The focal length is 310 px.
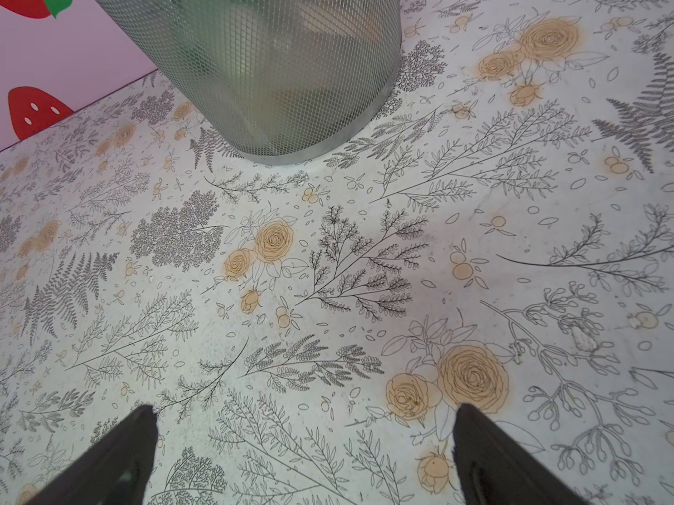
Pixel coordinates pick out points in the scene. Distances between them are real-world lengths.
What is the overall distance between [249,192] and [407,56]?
20.3 cm

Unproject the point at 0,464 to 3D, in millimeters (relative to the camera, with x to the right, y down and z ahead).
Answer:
(-345, 203, 277)

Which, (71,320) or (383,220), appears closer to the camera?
(383,220)

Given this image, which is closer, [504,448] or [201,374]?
[504,448]

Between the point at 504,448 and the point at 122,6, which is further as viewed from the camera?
the point at 122,6

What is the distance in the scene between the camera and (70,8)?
40.6 centimetres

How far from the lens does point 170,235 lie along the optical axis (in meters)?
0.322

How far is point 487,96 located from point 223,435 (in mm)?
336

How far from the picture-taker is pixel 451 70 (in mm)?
293

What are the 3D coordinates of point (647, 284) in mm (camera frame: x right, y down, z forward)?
(178, 17, 197)

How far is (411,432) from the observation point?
7.85 inches

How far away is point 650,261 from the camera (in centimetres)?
20.1

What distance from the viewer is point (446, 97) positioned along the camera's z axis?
0.930ft

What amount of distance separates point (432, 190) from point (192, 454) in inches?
10.80

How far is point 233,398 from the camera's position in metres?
0.237

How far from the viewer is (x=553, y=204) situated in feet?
0.745

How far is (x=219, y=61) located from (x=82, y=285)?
306 millimetres

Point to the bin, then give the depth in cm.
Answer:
(280, 69), 21.6 cm
